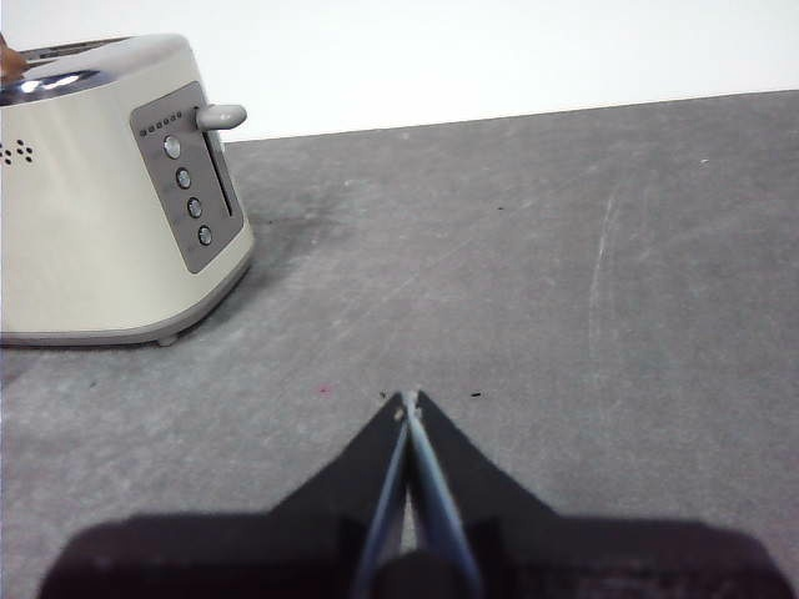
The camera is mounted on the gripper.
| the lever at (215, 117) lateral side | Left. |
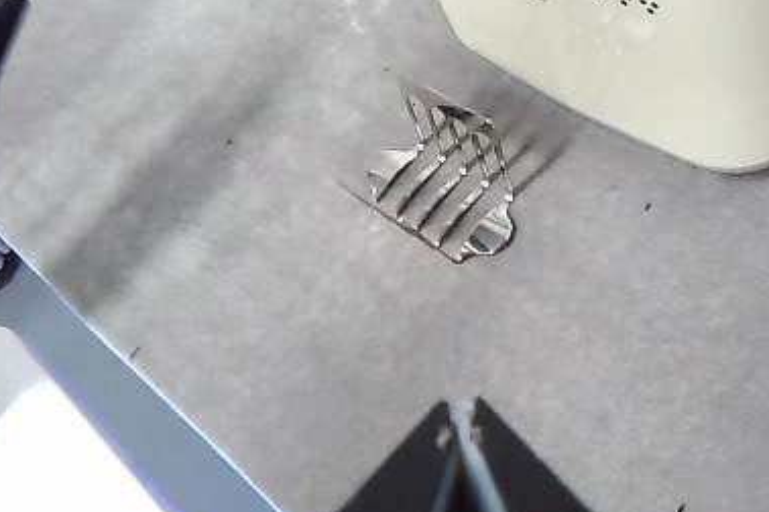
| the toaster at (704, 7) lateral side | Right. |
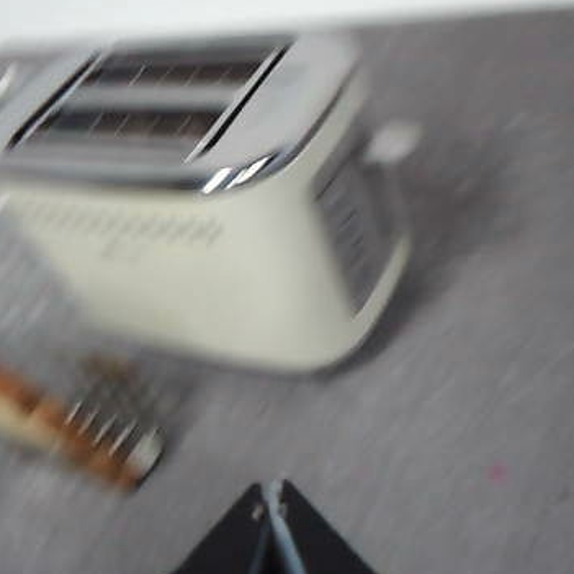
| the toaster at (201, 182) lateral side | Left. |
